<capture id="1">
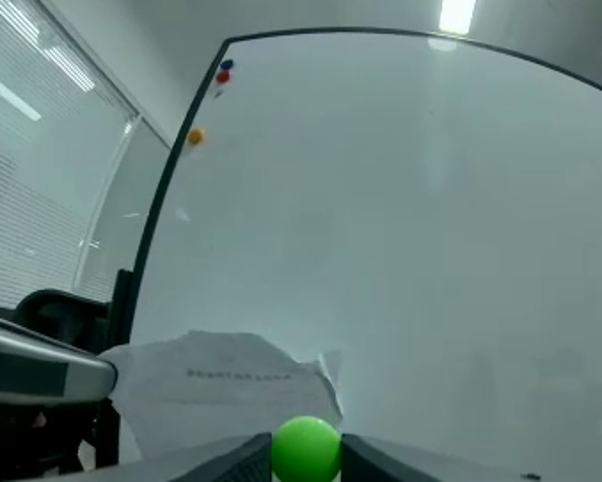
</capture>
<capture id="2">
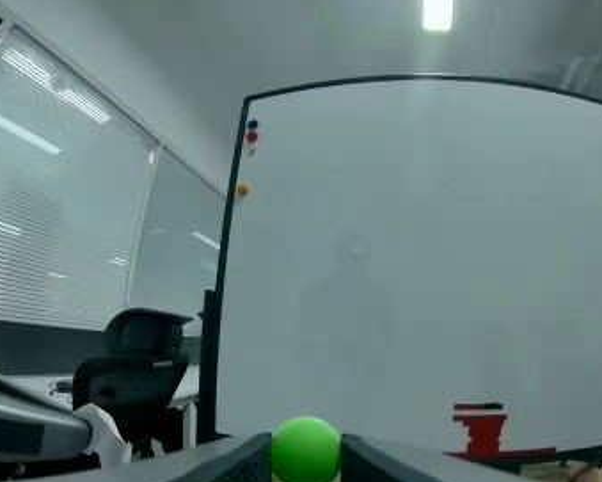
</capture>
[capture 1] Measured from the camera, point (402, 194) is 35 centimetres away.
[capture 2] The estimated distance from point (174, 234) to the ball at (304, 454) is 220 centimetres.
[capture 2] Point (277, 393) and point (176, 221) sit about 193 centimetres from each other.
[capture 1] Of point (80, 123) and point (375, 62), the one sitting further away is point (80, 123).
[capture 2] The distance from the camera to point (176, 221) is 208 centimetres.
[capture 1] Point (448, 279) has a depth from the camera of 29 centimetres.
